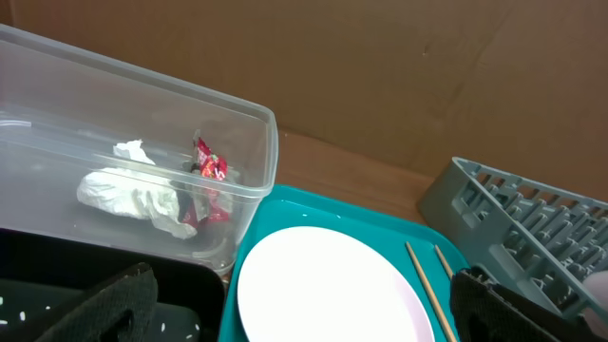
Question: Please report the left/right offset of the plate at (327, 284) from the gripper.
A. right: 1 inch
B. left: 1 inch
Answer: A. right: 1 inch

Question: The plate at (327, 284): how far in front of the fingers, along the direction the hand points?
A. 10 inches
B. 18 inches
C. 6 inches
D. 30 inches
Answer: C. 6 inches

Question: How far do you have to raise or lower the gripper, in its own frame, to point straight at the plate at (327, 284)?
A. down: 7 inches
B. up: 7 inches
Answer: A. down: 7 inches

